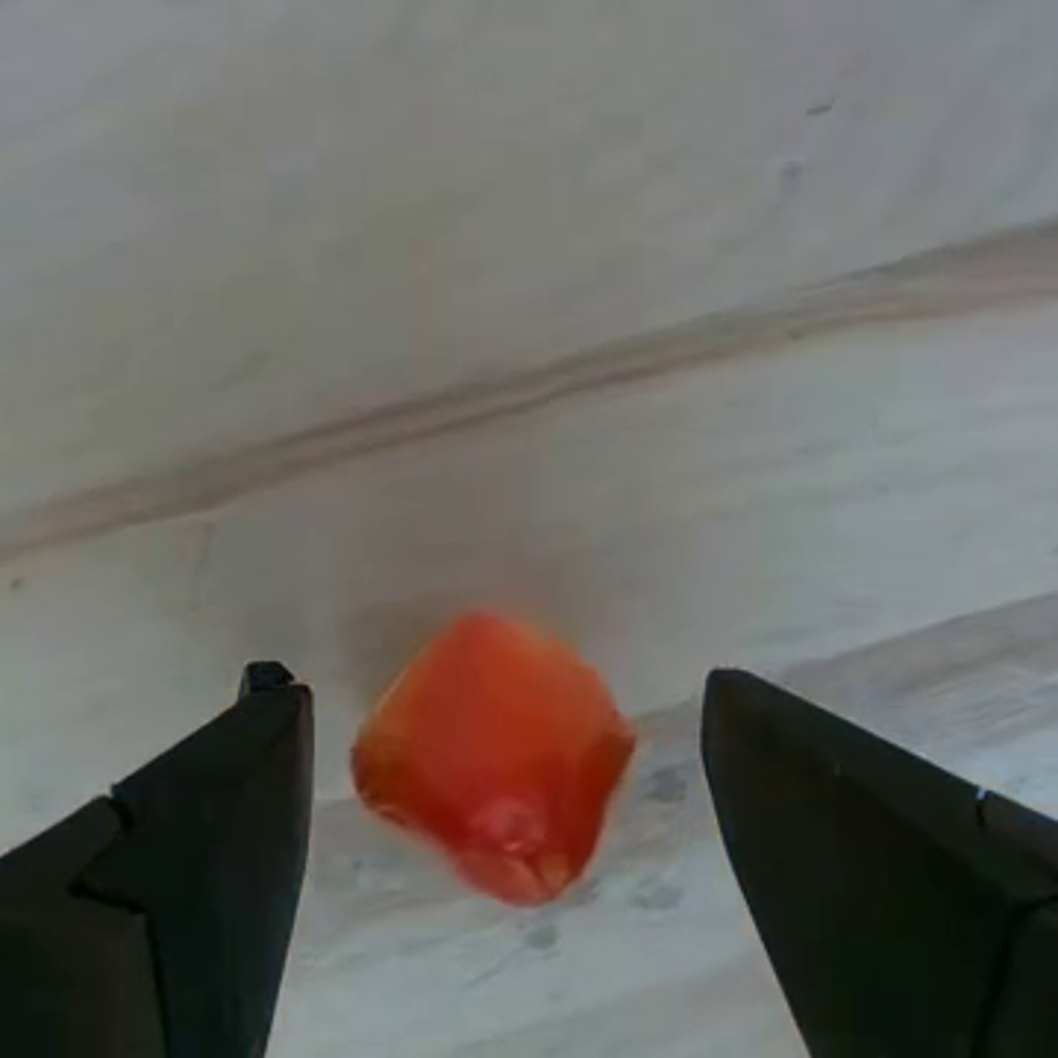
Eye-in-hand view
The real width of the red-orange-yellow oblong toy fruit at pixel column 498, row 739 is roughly 3 centimeters.
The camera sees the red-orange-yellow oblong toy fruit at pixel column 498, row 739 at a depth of 10 centimeters.
